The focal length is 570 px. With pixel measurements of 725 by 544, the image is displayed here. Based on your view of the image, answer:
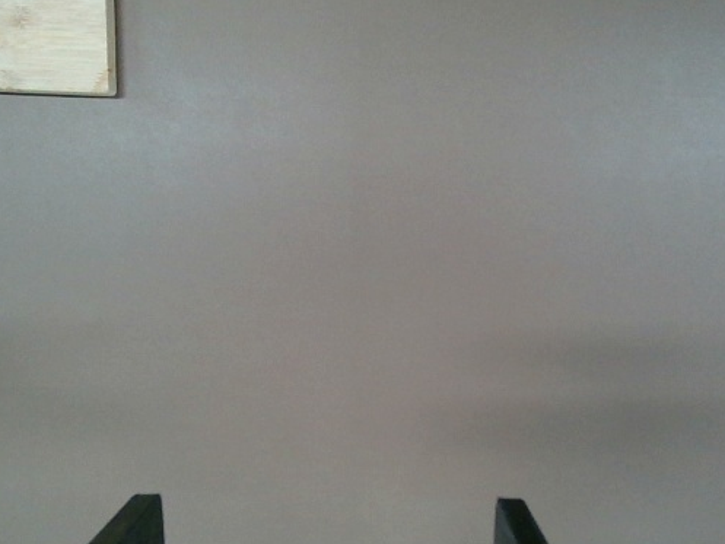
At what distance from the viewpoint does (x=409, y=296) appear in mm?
581

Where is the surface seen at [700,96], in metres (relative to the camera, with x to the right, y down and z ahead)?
(0.327, -0.169, 0.545)

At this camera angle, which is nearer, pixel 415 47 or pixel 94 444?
pixel 415 47

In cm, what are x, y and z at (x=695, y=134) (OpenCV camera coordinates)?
(32.5, -13.4, 55.0)

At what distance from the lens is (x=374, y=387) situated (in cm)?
59.5

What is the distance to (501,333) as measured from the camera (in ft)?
1.911

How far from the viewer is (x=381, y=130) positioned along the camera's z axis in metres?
0.561

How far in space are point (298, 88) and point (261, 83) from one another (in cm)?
3.6

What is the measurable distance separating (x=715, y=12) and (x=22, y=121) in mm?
678

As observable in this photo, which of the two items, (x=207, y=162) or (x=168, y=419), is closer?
(x=207, y=162)

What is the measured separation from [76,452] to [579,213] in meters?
0.596

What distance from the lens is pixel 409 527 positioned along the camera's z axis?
615 millimetres

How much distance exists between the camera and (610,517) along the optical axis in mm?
604

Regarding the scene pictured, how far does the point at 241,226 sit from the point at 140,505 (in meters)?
0.458

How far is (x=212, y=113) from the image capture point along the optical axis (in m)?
0.564

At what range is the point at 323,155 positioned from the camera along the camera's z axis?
566mm

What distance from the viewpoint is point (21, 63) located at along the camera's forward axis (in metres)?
0.557

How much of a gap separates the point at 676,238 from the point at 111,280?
22.81 inches

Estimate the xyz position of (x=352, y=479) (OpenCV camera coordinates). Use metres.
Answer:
(-0.011, 0.228, 0.609)

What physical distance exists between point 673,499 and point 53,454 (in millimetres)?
689
